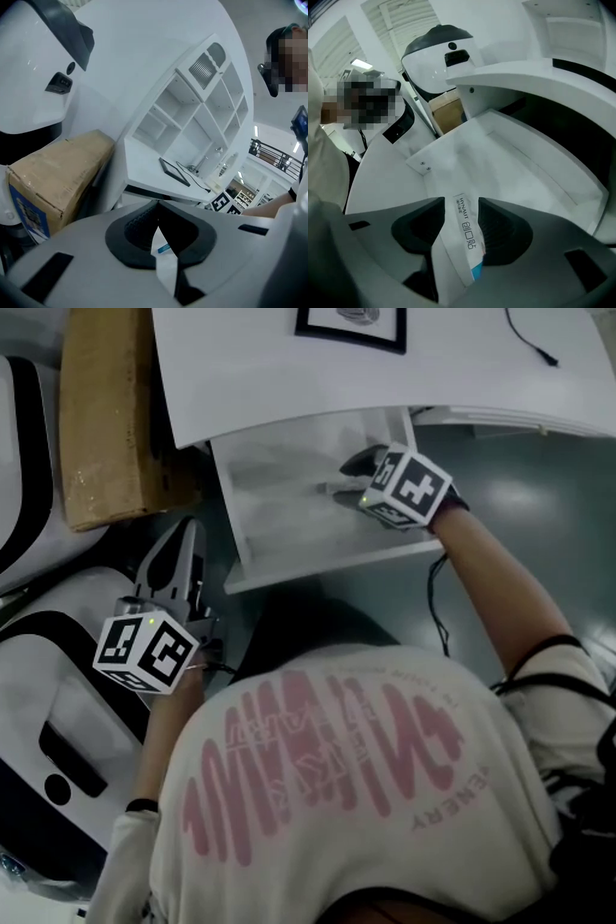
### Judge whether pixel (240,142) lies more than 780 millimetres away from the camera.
yes

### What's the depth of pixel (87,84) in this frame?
484 millimetres

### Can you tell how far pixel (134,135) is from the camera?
737 millimetres

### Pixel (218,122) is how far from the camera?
801 millimetres

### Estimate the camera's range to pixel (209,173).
947 millimetres

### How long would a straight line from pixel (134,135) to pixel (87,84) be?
547 millimetres

